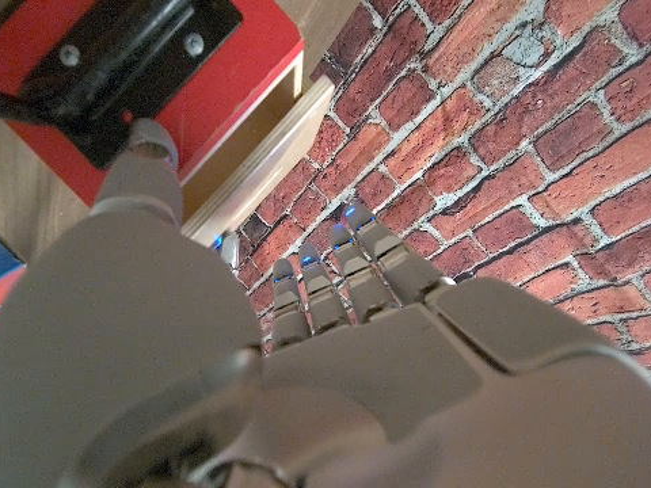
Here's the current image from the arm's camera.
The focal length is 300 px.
Give me the range from the camera to the red-fronted drawer at 233,79. I need it in centimetres. Number only.
12.2
What's the distance between the black handle at 82,68 and the point at 120,94 (centimetres)? Number only.
1.4
Assess if the point at 217,64 is at a larger distance from the camera than the point at 292,235.
no
Of the black handle at 82,68 and the point at 27,202, which is a longer way from the camera?
point at 27,202
Not the pixel distance, the real one: how far is the red-fronted drawer at 233,79 from the point at 587,214 (centimetres)? Number only.
59.3
What depth does the camera see the point at 587,214 at (centimetres)? Number only.
50.8
whether the point at 221,179 is farther from the viewer than the point at 120,94
yes
